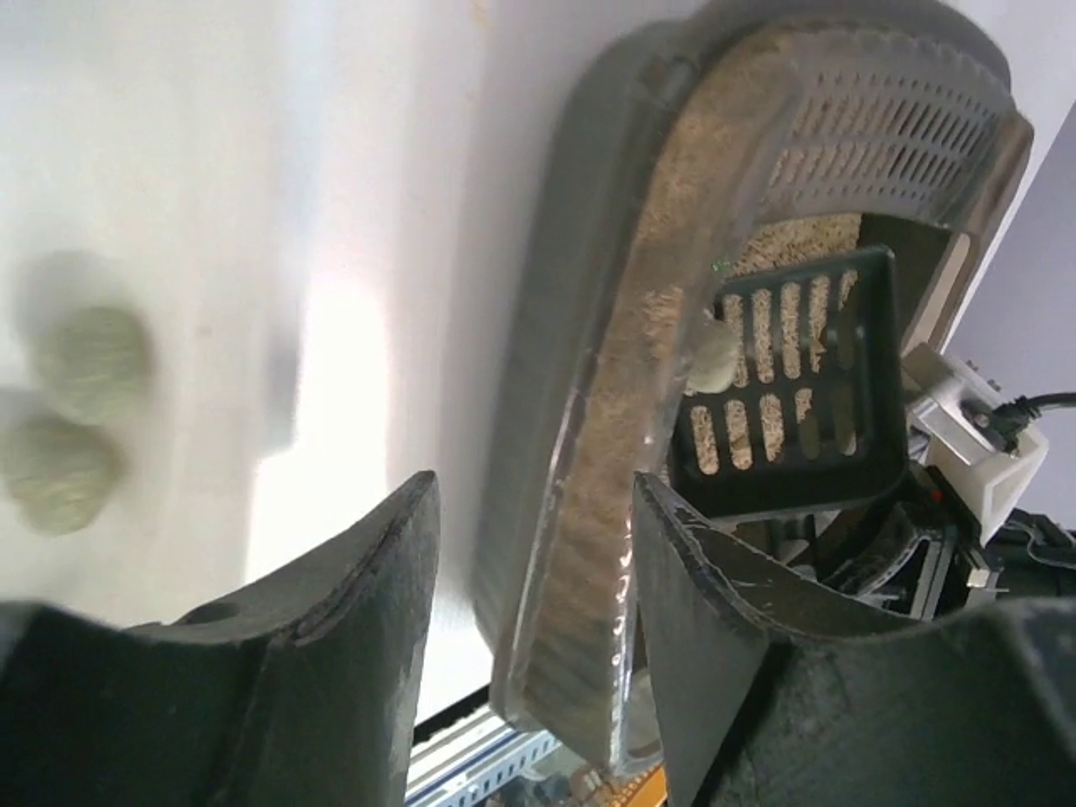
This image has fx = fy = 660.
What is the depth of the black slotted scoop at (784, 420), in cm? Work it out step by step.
Physical size ≈ 10.4 cm
Edges: (774, 271), (791, 513)
Apparent size = √((791 - 774)² + (513 - 271)²) = 243 px
Distance from the camera = focal length · physical size / apparent size = 660 · 10.4 / 243 = 28.2 cm
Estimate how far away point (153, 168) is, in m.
0.164
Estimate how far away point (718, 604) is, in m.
0.075
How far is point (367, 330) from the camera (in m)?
0.227
